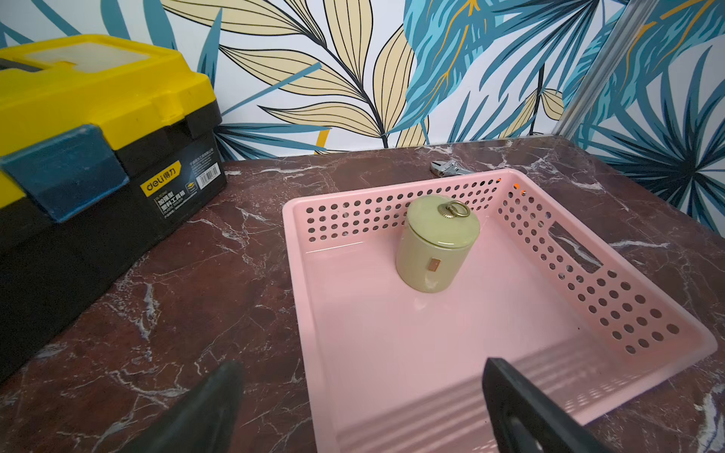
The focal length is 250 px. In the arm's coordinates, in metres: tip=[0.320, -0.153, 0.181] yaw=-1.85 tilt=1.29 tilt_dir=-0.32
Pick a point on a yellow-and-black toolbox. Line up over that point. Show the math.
Yellow-and-black toolbox: at (98, 117)
Going straight down, the gripper lands at: (338, 450)
Gap right in the picture ≈ -0.237 m
Gap up in the picture ≈ 0.195 m
Picture right, in the arm's axes = (cos(yaw), sin(yaw)) = (cos(-1.85), sin(-1.85)) = (-0.276, -0.961)
Picture up, in the arm's axes = (-sin(yaw), cos(yaw)) = (0.961, -0.276)
Move = gap right * picture right + gap up * picture up = -0.237 * (-0.276, -0.961) + 0.195 * (0.961, -0.276) = (0.253, 0.174) m
Goal = tip + move = (0.320, -0.153) + (0.253, 0.174) = (0.573, 0.021) m
Length of the move = sqrt(0.253^2 + 0.174^2) = 0.307 m
Lined up already (within 0.02 m)? 0.307 >= 0.02, so no
